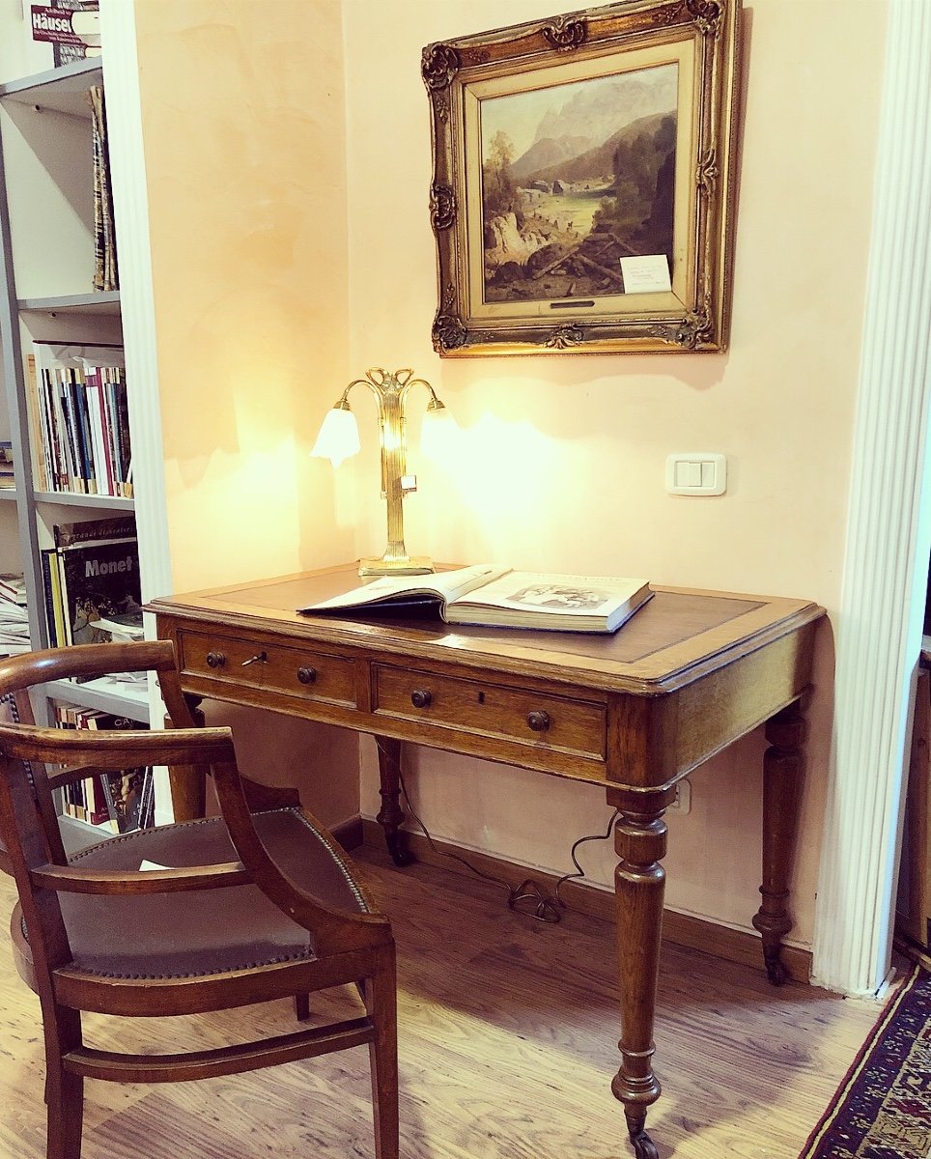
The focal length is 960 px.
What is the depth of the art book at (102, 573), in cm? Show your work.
Opposite edges: (96, 519), (96, 641)
Actual size ~ 30.6 cm
Size in the image = 641 - 519 = 122 px
Depth = focal length * actual size / size in the image = 960 * 30.6 / 122 = 240.8 cm
